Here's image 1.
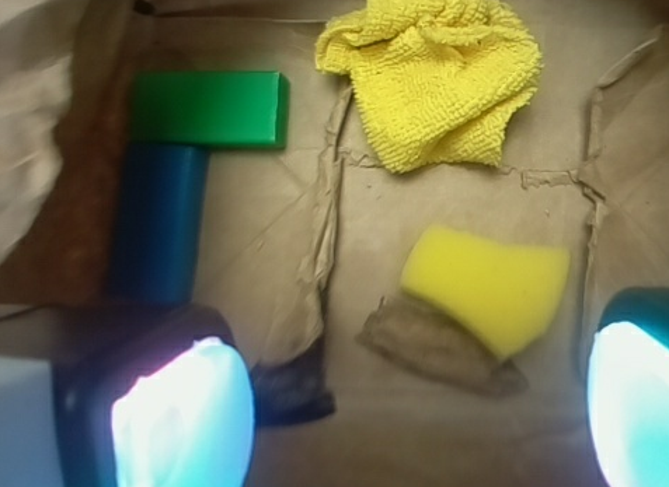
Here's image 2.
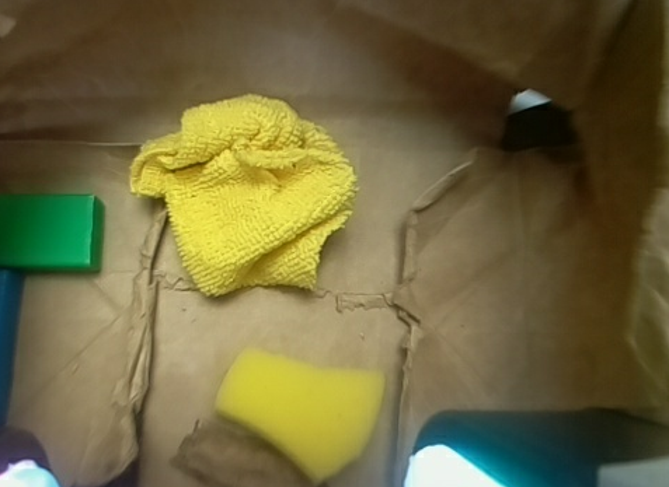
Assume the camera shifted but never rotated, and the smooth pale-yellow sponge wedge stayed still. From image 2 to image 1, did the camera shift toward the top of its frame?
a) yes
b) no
b
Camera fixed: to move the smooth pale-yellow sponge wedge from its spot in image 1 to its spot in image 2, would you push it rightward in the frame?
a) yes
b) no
b
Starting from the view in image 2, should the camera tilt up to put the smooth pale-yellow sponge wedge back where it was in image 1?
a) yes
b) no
b
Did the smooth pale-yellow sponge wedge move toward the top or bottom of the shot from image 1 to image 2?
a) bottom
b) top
a
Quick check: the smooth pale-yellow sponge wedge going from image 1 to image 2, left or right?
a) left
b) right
a
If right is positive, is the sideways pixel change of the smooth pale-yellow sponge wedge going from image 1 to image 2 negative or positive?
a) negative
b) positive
a
